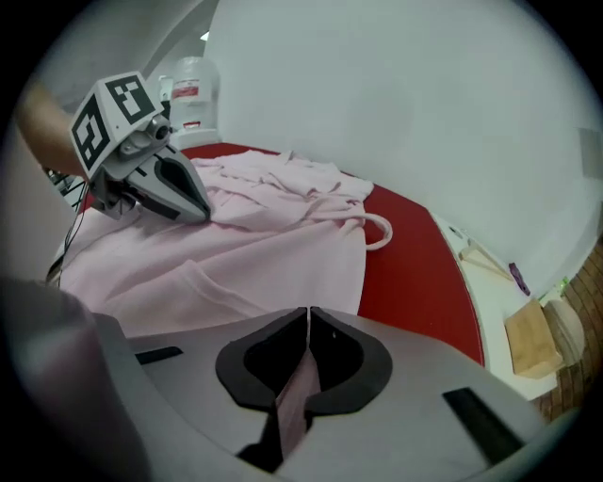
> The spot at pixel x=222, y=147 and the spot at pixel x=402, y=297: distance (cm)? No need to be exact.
Somewhere around 91 cm.
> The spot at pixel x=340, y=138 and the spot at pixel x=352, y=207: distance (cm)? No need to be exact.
Somewhere around 43 cm.
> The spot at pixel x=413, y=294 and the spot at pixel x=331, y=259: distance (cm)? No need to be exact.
Somewhere around 12 cm.
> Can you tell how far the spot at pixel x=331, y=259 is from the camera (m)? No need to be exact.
Looks like 0.15 m.
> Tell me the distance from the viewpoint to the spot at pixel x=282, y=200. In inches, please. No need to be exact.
About 9 in from the camera.
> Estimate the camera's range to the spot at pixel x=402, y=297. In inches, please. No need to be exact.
Roughly 6 in from the viewpoint.
